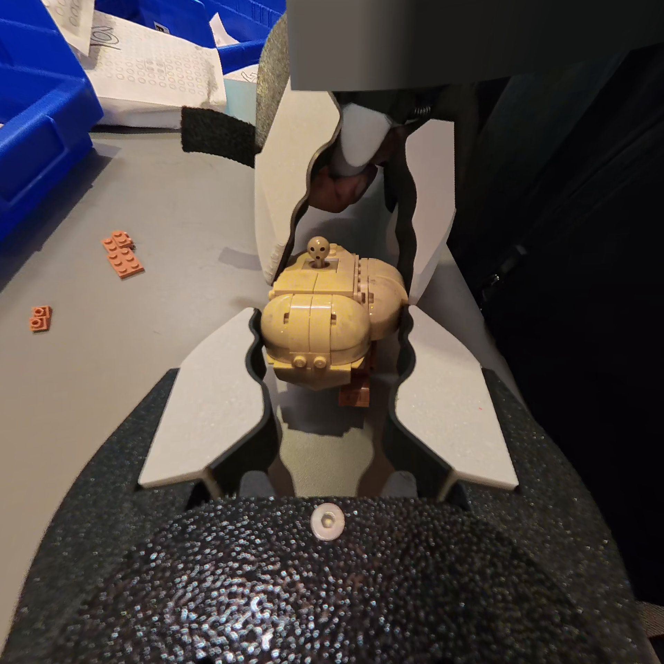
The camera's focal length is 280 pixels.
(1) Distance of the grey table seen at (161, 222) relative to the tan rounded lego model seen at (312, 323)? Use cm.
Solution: 20.4 cm.
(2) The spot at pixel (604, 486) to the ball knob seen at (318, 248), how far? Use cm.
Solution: 20.6 cm.
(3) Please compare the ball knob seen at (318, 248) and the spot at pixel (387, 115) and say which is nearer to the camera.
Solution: The ball knob seen at (318, 248).
